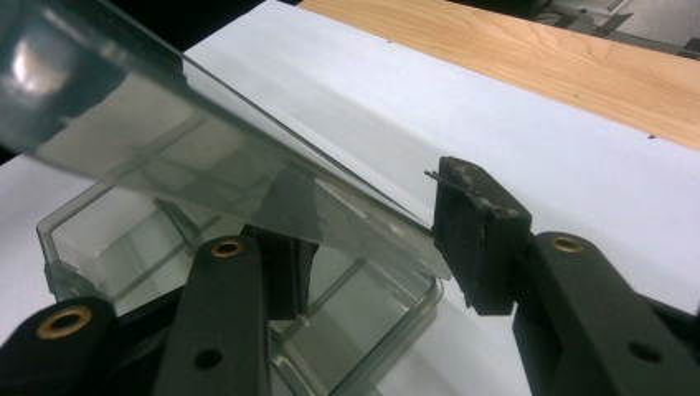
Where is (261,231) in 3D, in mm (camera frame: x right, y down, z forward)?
(-19, 8, 80)

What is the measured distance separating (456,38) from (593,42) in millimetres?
106

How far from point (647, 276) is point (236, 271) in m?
0.173

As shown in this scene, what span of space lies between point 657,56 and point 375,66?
200mm

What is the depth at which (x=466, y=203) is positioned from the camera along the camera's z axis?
0.089 meters

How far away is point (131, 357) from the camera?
0.060 metres

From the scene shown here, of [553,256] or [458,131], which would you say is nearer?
[553,256]

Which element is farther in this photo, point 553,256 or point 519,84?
point 519,84

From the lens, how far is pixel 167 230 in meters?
0.238

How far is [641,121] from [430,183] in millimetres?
144

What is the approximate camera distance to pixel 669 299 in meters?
0.146

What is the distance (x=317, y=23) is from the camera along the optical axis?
36.0 centimetres

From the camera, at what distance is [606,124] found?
0.669 ft

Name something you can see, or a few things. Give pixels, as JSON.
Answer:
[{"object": "raised lid", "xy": [205, 149]}]

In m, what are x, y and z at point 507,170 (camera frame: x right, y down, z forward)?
(0.089, -0.015, 0.202)

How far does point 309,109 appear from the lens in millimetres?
280

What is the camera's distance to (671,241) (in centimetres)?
15.9
